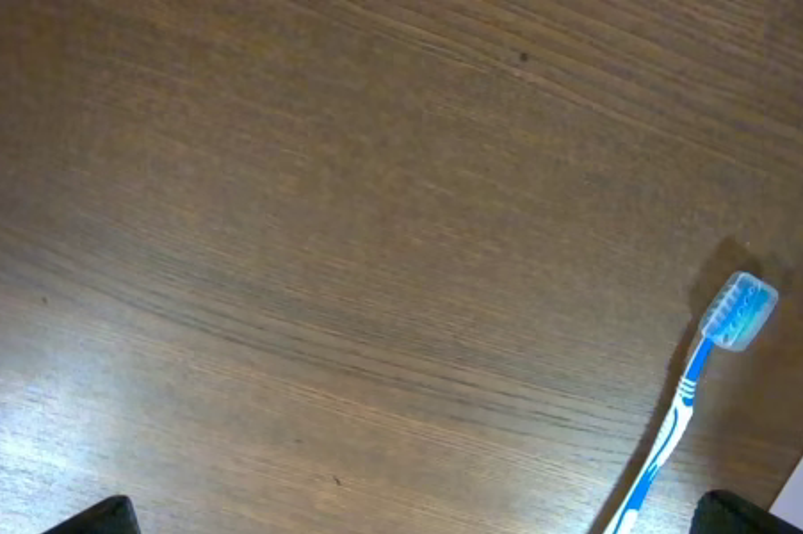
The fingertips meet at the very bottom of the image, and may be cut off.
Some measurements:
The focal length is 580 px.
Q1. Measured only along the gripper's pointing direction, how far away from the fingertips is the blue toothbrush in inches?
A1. About 7.2 in

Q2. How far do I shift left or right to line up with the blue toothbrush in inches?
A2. Right by 6.1 in

